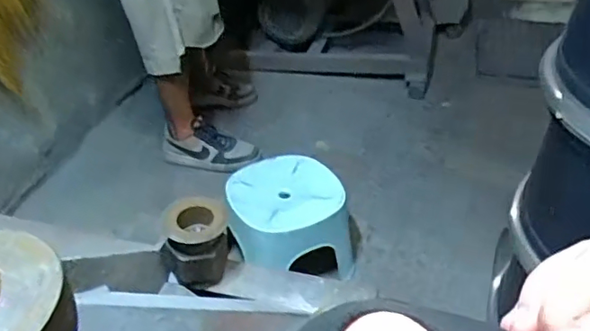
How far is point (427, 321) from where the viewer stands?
0.709 feet

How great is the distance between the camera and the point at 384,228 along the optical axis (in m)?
1.246

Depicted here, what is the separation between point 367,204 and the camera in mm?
1302

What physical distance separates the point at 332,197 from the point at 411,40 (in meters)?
0.826

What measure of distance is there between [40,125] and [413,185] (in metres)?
0.899

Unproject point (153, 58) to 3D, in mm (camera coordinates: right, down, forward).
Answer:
(-312, -235, 1233)

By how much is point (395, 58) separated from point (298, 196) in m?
0.758

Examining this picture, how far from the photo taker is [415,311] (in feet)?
0.732

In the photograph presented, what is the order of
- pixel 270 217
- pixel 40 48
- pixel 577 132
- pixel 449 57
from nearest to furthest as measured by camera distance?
pixel 577 132
pixel 270 217
pixel 40 48
pixel 449 57

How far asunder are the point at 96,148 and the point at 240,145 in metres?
0.386

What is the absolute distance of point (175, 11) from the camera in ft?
3.742

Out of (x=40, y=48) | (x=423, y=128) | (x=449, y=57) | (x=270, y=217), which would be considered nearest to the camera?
(x=270, y=217)

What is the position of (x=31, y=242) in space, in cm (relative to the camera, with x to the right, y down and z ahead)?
(-18.5, 5.4, 39.3)

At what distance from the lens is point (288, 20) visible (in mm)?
1730

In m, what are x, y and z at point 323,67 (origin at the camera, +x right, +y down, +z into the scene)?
(0.086, -0.295, 1.691)

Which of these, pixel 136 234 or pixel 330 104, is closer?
pixel 136 234

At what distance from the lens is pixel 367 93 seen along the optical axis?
64.22 inches

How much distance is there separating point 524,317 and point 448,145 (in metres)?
1.260

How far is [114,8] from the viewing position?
138.6cm

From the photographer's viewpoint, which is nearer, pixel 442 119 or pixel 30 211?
pixel 30 211

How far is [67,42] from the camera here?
4.345 feet

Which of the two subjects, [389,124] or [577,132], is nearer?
[577,132]

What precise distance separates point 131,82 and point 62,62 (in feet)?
0.666
